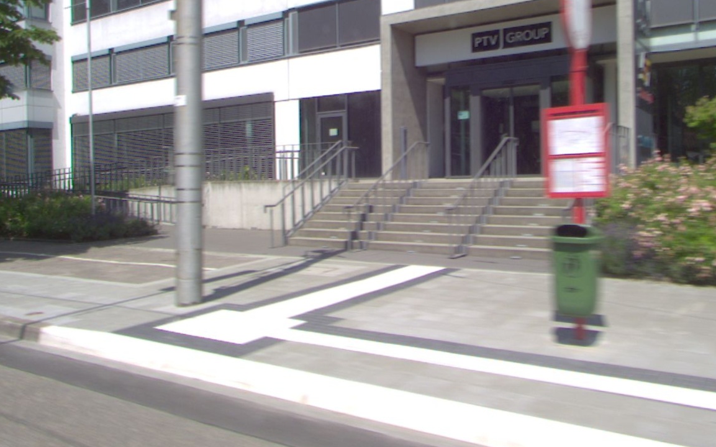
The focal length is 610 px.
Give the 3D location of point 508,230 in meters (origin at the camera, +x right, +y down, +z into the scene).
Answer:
(2.72, 0.12, 10.83)

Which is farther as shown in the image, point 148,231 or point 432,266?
point 148,231

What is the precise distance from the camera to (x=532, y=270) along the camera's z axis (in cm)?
900

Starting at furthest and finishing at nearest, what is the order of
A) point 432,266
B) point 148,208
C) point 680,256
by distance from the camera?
point 148,208, point 432,266, point 680,256

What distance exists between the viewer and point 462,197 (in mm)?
10634

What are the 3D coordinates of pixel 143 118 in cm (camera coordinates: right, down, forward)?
(-905, -432, 2628)

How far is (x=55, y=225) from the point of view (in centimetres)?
1595

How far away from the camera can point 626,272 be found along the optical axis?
309 inches

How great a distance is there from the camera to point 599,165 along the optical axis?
4883mm

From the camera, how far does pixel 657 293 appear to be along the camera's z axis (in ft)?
23.1

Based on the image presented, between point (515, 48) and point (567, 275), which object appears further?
point (515, 48)

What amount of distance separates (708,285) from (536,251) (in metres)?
2.99

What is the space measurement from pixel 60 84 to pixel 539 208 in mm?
26161

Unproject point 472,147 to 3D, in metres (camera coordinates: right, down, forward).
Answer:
(3.07, -1.94, 15.93)

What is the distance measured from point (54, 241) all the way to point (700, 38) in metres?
16.3

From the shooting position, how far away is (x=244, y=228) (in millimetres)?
17281

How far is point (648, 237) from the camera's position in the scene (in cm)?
756

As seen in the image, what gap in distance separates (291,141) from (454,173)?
729 cm

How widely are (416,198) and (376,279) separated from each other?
188 inches

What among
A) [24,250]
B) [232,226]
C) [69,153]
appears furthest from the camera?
[69,153]

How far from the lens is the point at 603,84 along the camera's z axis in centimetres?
1564

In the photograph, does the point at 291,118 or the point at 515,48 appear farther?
the point at 291,118

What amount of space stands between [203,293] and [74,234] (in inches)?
362
